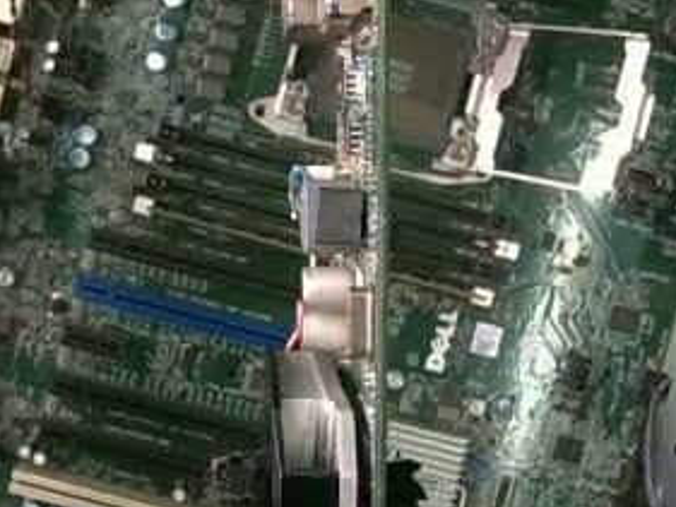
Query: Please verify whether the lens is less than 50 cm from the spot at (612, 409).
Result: yes
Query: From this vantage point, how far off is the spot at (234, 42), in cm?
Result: approx. 37.6 cm
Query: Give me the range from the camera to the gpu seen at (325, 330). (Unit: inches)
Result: approx. 5.9 in
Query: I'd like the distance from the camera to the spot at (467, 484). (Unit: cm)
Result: approx. 40.2 cm
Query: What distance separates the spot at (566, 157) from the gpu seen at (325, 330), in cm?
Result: approx. 27.1 cm
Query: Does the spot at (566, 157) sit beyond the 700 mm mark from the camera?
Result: no
